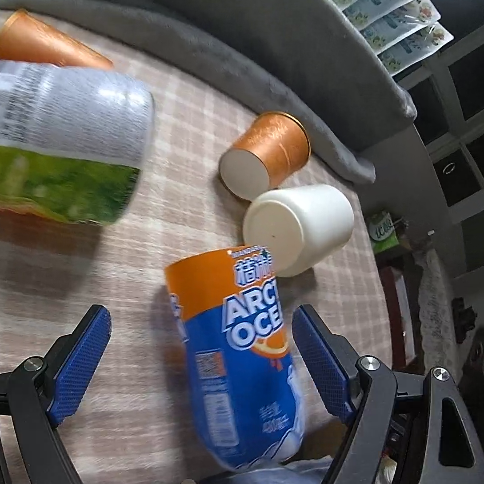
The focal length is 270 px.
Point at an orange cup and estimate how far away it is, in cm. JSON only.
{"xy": [270, 153], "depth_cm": 22.0}
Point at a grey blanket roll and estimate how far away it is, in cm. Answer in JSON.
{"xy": [163, 28], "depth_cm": 24.4}
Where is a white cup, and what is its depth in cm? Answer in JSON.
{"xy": [301, 228], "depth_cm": 18.8}
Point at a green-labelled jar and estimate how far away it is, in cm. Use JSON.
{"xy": [47, 144], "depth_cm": 9.2}
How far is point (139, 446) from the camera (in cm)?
12.2
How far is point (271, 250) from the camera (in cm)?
21.2
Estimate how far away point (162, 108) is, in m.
0.247
